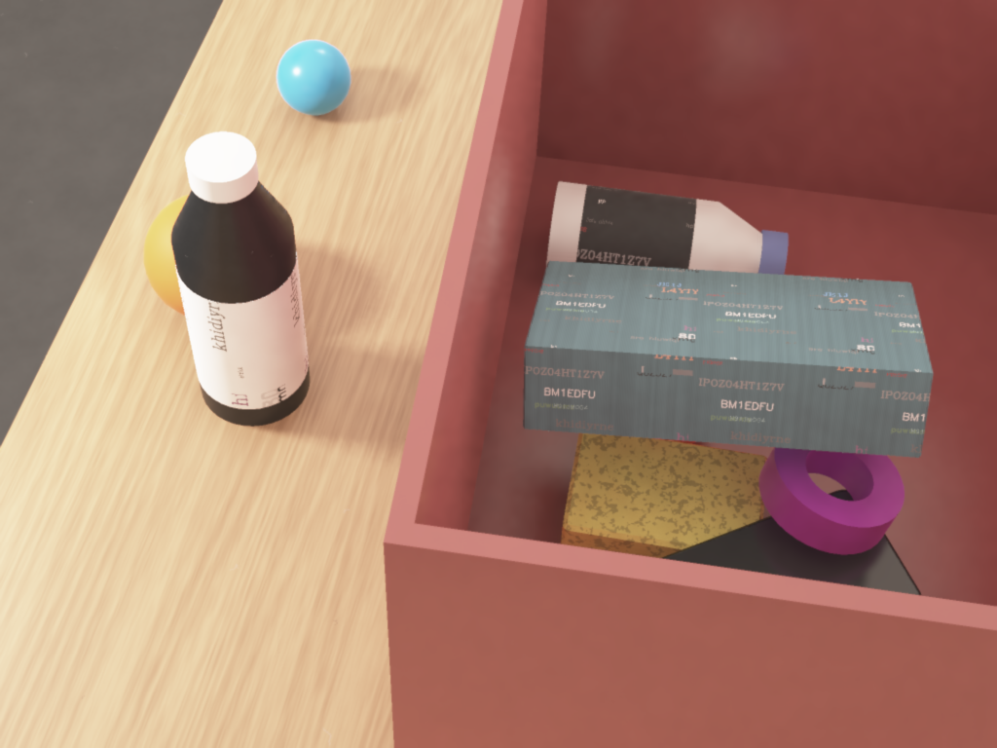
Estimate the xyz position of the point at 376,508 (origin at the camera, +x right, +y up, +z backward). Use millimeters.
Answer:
(-59, -65, -765)

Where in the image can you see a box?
(728,358)

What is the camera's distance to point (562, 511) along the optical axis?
2.507 ft

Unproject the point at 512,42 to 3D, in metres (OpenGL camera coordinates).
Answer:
(0.006, 0.135, -0.643)

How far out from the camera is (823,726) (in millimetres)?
558

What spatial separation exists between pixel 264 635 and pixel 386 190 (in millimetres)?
283

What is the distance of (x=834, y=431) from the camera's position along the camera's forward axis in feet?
2.147

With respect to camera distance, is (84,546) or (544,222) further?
(544,222)

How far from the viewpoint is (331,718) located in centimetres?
70.0

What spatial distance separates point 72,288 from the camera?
165.1 cm

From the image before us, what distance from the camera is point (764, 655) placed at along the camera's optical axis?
0.523 meters

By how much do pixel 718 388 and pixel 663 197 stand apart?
0.644 ft

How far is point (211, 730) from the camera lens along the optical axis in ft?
2.278

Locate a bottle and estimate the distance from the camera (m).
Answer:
(658, 232), 0.808 m

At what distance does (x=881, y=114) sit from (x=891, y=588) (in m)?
0.280

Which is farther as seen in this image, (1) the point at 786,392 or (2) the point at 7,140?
(2) the point at 7,140

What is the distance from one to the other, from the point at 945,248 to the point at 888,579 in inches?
9.95

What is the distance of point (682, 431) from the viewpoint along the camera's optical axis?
2.179ft

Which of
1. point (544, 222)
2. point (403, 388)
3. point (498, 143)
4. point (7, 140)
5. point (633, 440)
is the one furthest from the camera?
point (7, 140)
